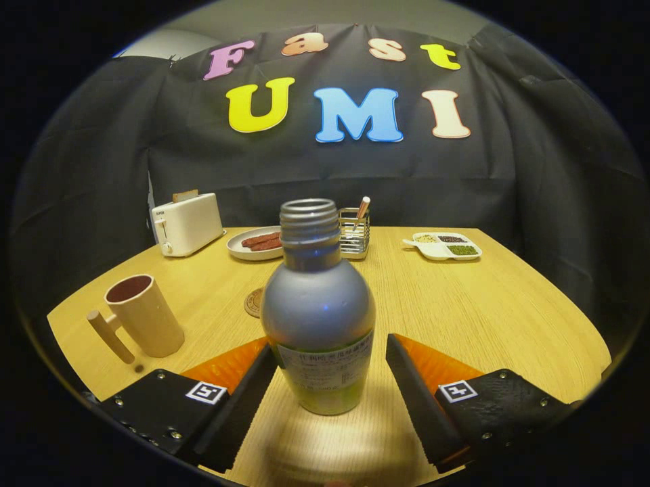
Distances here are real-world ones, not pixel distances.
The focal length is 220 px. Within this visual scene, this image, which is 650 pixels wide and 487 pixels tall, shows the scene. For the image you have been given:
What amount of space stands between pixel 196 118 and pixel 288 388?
118.6 centimetres

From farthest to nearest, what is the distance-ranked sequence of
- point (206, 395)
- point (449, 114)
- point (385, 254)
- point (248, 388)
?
point (449, 114) > point (385, 254) > point (248, 388) > point (206, 395)

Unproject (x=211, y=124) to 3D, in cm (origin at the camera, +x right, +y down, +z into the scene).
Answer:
(-52.0, -62.6, 76.7)

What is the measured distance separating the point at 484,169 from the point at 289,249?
0.860 metres

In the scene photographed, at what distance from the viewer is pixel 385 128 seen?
0.684 m

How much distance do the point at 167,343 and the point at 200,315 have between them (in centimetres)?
9.4

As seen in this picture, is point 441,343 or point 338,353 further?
point 441,343

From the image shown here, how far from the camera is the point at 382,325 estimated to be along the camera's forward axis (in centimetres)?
26.1

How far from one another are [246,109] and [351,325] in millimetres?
1014

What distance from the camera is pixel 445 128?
62.5 cm

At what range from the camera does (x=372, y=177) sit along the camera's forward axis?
29.47 inches

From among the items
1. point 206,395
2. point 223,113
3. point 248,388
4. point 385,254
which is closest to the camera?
point 206,395

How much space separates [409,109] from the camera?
0.636 metres

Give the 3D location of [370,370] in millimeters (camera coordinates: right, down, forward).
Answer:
(44, 146, 184)

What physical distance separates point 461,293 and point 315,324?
0.992ft

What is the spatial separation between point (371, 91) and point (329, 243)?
2.889ft

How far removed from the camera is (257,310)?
28.9 centimetres

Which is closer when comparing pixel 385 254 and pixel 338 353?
pixel 338 353

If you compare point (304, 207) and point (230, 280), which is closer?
point (304, 207)

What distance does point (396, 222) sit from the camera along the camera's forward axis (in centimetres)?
78.1

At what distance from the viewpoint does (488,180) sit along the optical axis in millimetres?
619

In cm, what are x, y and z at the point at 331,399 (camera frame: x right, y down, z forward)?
(0.3, 12.3, 11.6)

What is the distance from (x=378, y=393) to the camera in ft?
0.504
